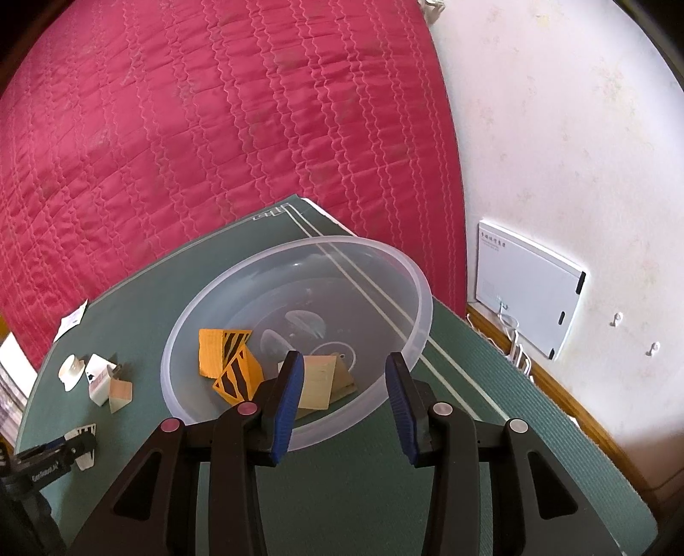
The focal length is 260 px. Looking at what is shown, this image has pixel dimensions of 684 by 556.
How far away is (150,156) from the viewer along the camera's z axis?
16.23 inches

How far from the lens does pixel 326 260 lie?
0.284m

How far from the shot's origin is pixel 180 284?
0.371 metres

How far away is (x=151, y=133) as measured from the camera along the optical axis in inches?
15.20

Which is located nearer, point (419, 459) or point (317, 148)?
point (419, 459)

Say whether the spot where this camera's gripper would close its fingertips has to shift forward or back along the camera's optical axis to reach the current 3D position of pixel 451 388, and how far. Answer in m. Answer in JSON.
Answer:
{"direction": "forward", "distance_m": 0.021}

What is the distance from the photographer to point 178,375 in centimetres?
17.3

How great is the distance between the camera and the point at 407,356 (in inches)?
5.47

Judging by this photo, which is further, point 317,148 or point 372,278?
point 317,148

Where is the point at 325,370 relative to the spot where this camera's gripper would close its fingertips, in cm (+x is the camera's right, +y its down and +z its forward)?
(-1.2, 1.3, 3.0)

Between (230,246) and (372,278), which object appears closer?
(372,278)

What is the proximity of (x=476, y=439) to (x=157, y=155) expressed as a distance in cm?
66.5

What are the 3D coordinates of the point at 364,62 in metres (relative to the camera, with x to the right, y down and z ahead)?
(0.052, -0.553, 0.464)

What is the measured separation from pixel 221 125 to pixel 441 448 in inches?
24.65

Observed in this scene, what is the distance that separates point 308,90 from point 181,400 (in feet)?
2.032

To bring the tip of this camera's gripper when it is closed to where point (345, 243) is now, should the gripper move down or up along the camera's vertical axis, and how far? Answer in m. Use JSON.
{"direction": "up", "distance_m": 0.084}

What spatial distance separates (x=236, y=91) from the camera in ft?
1.376

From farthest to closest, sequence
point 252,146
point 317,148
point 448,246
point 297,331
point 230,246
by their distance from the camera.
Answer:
point 448,246, point 317,148, point 252,146, point 230,246, point 297,331

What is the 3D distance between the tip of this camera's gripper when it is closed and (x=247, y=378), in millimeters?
72

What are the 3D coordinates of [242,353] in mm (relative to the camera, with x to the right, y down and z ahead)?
(-69, 44, 170)

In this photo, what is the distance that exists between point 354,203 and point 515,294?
1.899ft

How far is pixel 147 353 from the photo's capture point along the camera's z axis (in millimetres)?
247

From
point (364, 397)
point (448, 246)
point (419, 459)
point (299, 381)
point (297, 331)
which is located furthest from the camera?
point (448, 246)

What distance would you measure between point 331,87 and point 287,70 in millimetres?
112

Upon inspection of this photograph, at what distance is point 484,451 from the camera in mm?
61

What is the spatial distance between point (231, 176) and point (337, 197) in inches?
10.13

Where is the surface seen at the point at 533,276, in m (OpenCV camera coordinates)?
(0.550, -0.038, 0.618)
